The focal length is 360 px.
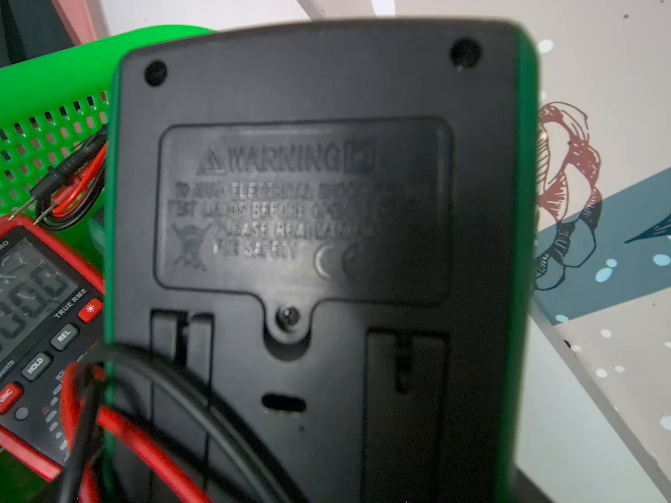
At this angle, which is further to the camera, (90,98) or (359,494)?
(90,98)

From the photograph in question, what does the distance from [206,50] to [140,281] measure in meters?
0.04

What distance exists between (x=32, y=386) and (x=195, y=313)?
0.469ft

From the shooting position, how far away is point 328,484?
6.5 centimetres

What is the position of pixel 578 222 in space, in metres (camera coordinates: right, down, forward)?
(0.220, -0.026, 0.364)

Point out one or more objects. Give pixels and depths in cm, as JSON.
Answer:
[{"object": "multimeter", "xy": [314, 251], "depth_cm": 6.5}]

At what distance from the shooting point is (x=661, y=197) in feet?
1.05

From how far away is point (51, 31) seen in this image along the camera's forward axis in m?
0.25

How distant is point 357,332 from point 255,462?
2.9cm

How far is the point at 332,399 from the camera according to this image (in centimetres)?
6.4

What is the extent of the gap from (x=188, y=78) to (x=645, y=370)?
18.43 inches

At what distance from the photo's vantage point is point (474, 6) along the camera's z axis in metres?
0.34

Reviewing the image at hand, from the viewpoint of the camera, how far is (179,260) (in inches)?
2.62

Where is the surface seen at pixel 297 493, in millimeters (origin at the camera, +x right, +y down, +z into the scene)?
(-7, 40, 64)

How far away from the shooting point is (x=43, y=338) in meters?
0.15

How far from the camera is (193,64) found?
0.218ft

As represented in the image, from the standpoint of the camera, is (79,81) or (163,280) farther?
(79,81)

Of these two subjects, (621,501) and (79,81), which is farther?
(621,501)
